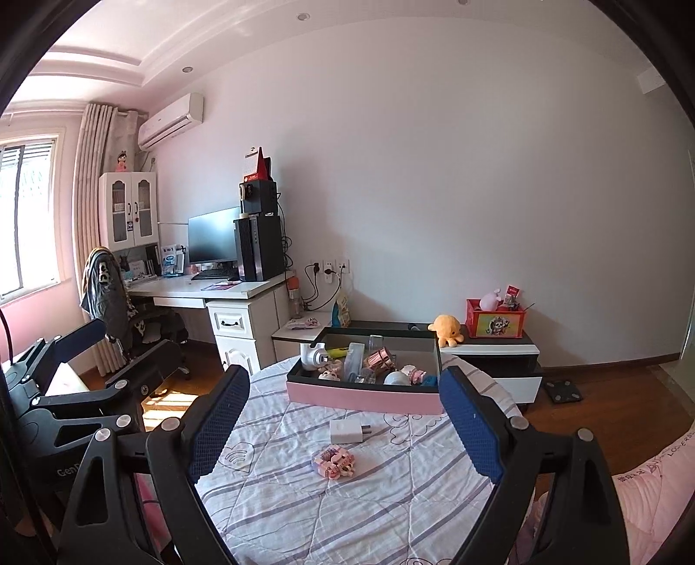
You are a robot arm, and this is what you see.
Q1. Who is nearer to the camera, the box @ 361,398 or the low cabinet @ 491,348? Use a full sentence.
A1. Of the two, the box @ 361,398 and the low cabinet @ 491,348, the one nearest the camera is the box.

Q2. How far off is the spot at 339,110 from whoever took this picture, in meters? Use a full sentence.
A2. The spot at 339,110 sits 1.39 meters from the camera.

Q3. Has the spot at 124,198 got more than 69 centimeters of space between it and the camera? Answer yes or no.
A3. yes

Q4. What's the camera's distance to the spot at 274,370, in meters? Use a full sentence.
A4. The spot at 274,370 lies at roughly 0.58 meters from the camera.

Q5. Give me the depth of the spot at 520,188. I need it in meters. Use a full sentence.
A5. The spot at 520,188 lies at roughly 1.23 meters from the camera.

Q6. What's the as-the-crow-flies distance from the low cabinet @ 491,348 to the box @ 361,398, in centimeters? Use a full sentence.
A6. The real-world distance between the low cabinet @ 491,348 and the box @ 361,398 is approximately 105 centimeters.

